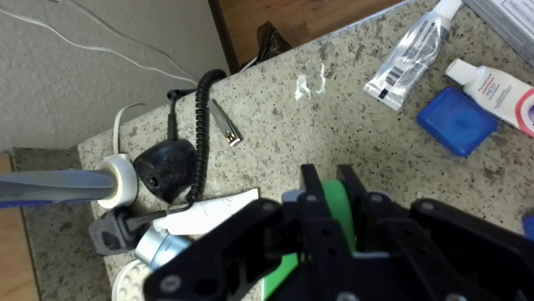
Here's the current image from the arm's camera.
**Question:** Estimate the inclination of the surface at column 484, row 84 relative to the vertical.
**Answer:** 60 deg

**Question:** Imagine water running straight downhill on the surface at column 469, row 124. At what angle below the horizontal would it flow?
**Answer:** 1 deg

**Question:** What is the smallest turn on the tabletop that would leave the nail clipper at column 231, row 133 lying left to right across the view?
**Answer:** 55 deg

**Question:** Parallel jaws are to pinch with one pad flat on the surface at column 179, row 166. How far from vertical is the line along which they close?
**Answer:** 59 deg

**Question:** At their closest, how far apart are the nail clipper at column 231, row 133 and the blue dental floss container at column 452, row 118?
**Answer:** 0.165 m

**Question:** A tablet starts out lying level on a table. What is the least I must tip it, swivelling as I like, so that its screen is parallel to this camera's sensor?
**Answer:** 17 deg

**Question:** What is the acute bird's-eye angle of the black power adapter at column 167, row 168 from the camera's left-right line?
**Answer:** 84 deg

